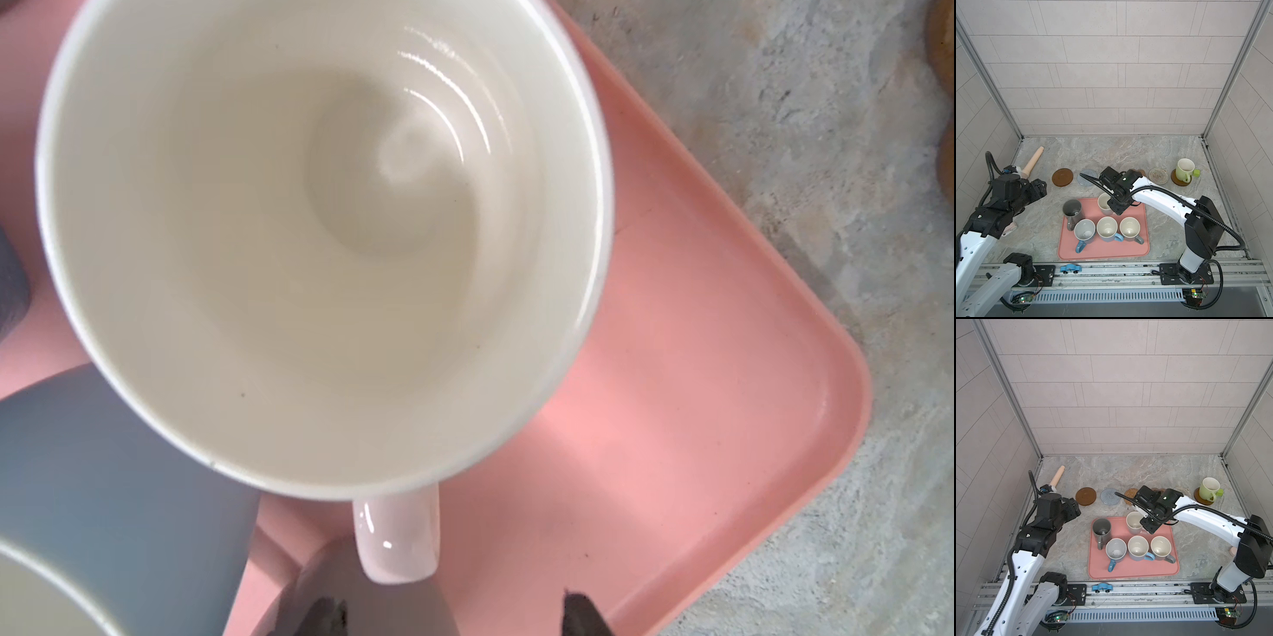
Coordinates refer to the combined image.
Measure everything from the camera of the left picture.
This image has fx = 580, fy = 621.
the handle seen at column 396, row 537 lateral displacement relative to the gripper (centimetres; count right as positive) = -1.0
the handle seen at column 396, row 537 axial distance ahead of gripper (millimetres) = 20
